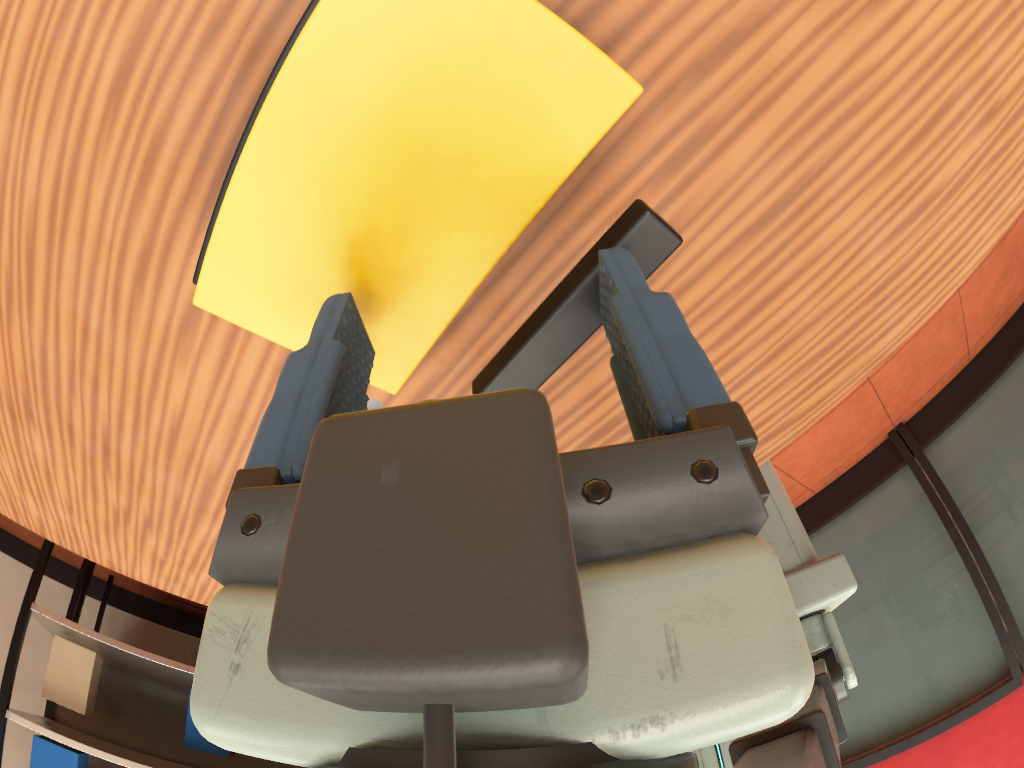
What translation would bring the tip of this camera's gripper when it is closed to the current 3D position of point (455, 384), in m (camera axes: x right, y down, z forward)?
(-0.022, 0.028, 0.114)

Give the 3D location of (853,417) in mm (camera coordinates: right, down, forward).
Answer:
(1595, 156, 1753)

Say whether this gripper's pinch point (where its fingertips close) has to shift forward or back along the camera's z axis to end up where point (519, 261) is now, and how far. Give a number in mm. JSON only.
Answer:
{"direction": "forward", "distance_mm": 64}

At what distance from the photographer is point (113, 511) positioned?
335 millimetres

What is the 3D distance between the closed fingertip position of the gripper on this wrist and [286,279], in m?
0.07

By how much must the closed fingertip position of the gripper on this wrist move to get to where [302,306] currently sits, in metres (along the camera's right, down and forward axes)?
(-0.070, -0.002, 0.010)

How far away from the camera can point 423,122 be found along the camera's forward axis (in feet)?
0.41

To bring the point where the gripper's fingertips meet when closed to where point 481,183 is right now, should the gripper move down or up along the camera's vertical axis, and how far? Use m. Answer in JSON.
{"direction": "up", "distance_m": 0.038}

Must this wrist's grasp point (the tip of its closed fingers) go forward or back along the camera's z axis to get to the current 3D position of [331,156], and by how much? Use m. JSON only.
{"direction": "back", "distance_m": 0.027}

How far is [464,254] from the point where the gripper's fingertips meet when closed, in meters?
0.02

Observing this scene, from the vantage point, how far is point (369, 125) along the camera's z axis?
124 mm

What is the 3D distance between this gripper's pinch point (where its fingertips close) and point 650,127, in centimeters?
11.5

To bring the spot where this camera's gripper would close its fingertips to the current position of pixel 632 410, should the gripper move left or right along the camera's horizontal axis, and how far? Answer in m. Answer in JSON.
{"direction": "right", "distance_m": 0.044}

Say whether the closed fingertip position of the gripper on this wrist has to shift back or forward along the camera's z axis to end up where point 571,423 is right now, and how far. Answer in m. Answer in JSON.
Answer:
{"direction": "forward", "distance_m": 0.149}

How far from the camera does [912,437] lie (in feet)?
5.84

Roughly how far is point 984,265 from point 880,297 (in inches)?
80.70

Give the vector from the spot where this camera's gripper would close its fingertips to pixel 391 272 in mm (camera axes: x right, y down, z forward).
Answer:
(-32, -13, 6)

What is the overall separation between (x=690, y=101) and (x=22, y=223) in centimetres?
36.3

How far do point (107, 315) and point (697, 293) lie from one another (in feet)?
1.14

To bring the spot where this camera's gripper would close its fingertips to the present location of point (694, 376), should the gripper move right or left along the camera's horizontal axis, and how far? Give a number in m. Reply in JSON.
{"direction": "right", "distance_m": 0.051}
